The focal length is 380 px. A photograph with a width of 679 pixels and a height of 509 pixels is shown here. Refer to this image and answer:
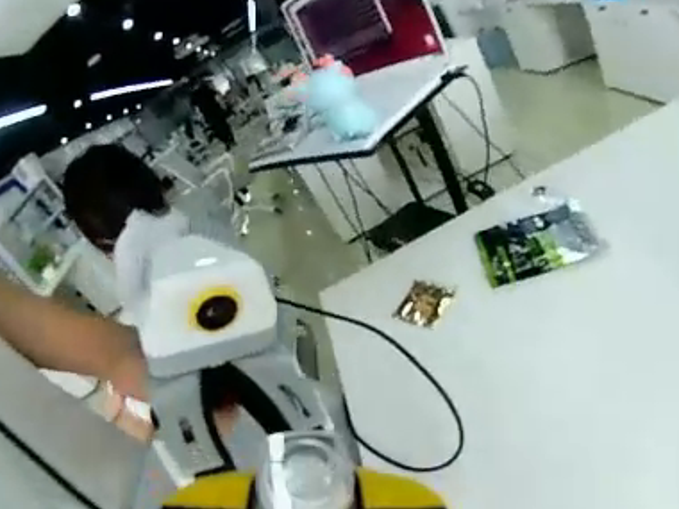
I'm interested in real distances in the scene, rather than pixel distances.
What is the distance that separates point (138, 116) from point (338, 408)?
5.64 metres

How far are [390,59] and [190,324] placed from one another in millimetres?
585

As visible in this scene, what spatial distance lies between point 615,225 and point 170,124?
5.64 m

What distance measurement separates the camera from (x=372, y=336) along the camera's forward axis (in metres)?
0.43

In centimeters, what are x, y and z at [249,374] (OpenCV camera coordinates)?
(-5.0, 6.7, 19.8)

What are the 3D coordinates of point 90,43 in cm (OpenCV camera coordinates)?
(-276.1, -261.5, 314.7)

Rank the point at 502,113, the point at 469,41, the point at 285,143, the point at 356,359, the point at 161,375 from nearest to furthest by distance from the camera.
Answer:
the point at 161,375 → the point at 356,359 → the point at 285,143 → the point at 469,41 → the point at 502,113

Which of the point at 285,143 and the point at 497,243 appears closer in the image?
the point at 497,243

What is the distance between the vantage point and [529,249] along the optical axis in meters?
0.41

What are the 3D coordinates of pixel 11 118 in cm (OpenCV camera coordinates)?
(-378.2, -183.2, 296.7)

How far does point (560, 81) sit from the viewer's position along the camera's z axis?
109.06 inches

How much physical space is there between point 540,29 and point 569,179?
3.43 meters

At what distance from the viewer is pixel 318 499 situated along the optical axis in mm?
89

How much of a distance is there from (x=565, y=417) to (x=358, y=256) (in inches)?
71.26

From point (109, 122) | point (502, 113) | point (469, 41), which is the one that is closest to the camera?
point (469, 41)

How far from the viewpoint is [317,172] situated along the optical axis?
1.86 meters

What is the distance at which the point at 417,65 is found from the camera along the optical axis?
54.6 centimetres

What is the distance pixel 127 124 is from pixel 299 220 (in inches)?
146.03

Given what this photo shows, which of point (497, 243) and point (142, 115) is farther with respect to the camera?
point (142, 115)

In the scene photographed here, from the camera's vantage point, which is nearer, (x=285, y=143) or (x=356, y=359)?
(x=356, y=359)

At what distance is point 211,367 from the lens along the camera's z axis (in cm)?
19.6

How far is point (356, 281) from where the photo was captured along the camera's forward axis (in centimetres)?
52.8

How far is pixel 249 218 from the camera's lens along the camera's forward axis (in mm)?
3365
